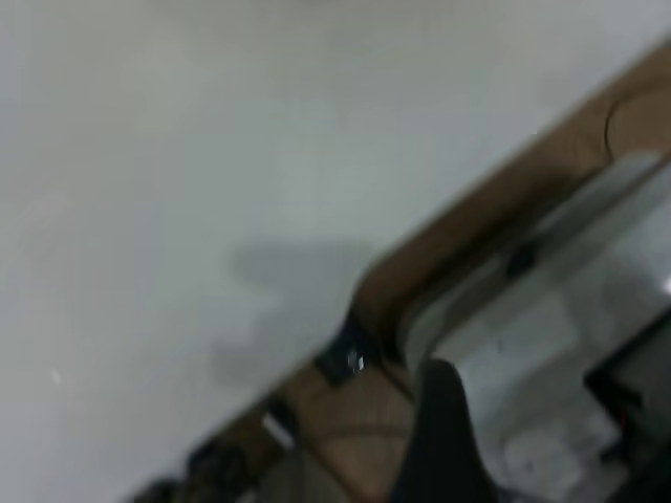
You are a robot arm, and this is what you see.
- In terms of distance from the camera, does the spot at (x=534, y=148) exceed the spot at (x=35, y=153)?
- yep
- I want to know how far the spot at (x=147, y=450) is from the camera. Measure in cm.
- 43.3 centimetres
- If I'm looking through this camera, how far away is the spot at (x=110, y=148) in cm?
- 42.1 centimetres
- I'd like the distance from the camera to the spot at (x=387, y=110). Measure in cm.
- 43.2 centimetres
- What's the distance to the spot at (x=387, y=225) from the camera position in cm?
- 43.5 centimetres
